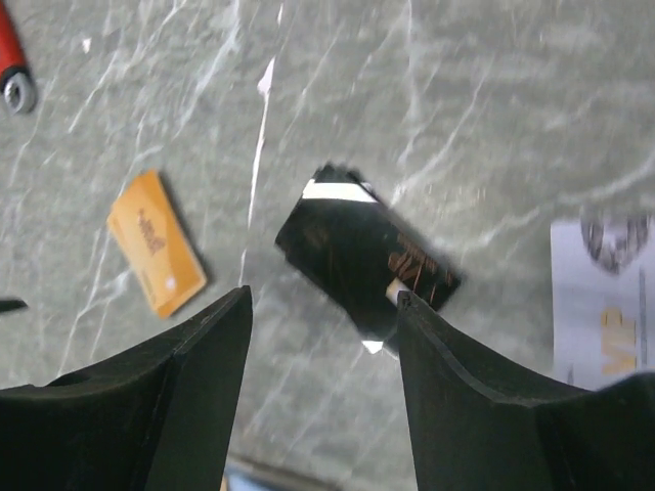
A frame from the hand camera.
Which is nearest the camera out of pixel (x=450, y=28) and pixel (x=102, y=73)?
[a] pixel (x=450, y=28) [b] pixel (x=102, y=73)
a
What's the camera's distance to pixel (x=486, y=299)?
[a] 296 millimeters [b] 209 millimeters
b
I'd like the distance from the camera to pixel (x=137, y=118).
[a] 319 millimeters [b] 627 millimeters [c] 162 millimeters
a
